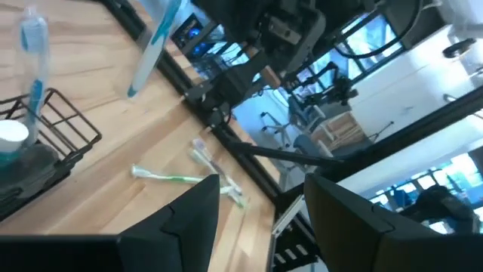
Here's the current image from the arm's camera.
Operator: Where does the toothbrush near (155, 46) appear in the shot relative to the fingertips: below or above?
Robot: above
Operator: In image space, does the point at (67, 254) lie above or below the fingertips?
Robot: below
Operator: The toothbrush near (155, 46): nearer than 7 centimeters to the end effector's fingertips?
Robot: no
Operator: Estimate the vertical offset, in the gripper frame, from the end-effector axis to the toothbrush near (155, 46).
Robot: up by 5.8 centimeters
